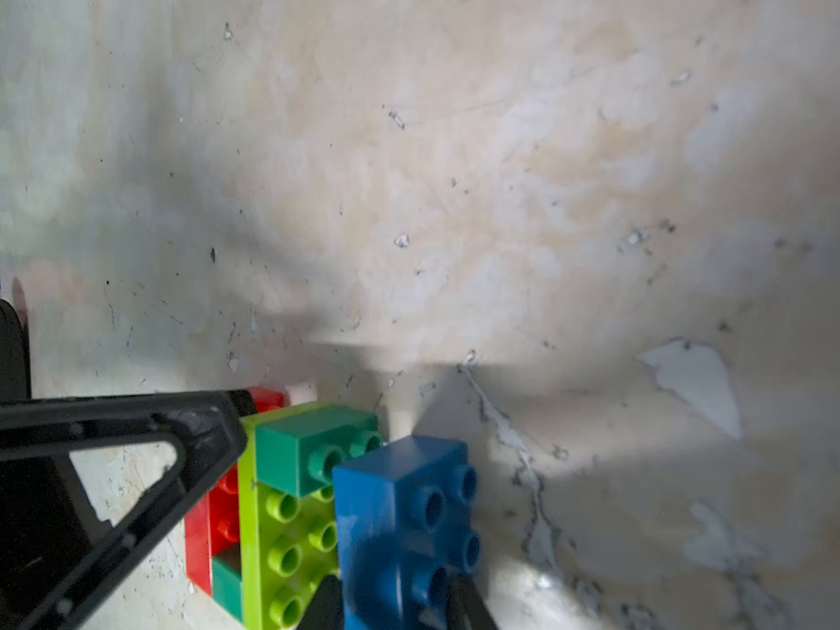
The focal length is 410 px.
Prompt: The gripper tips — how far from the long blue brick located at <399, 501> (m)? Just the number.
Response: 0.026

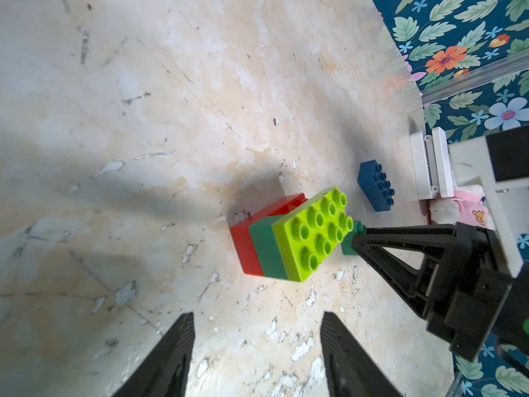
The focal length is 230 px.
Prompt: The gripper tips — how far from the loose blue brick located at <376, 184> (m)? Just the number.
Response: 0.248

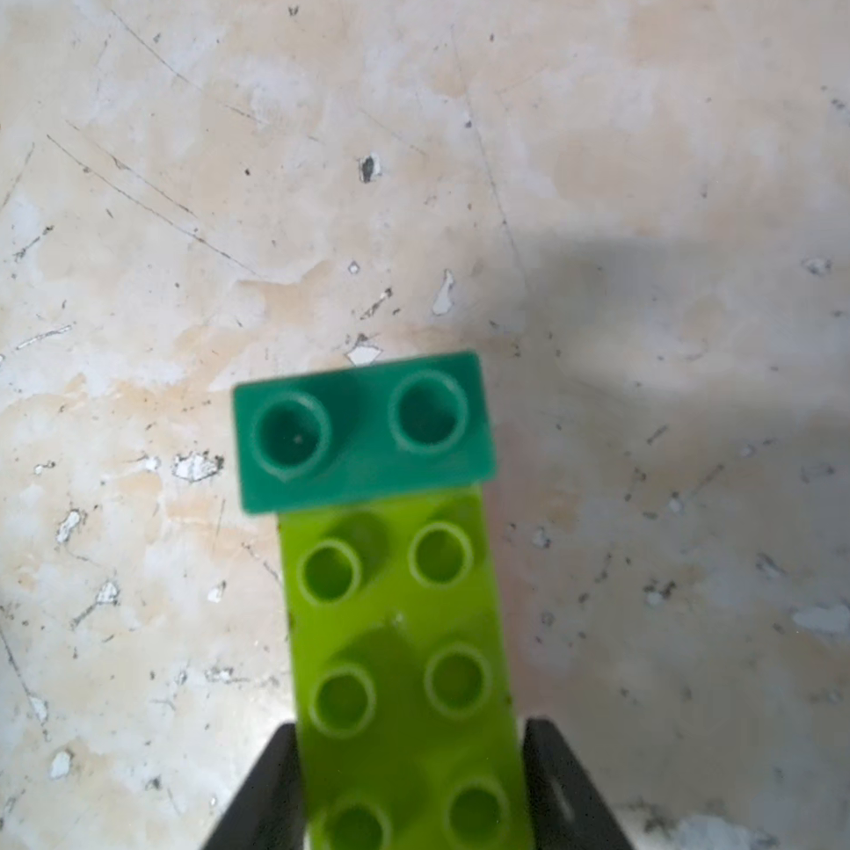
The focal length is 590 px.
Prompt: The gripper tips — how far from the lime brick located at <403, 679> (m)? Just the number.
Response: 0.019

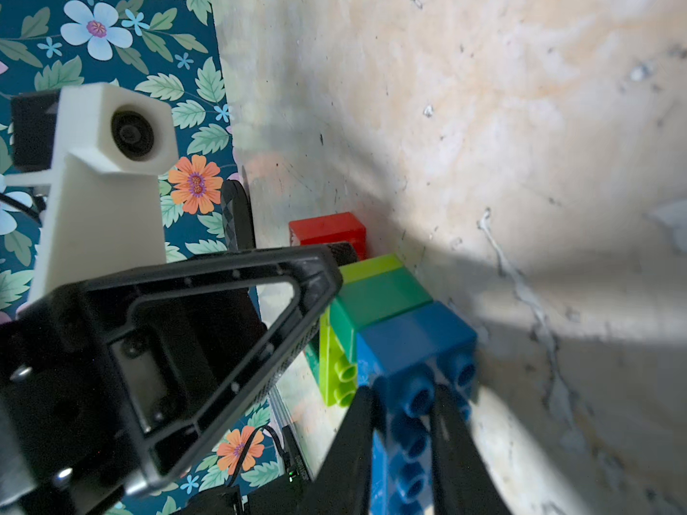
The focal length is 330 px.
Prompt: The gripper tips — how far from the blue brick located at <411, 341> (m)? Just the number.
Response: 0.018

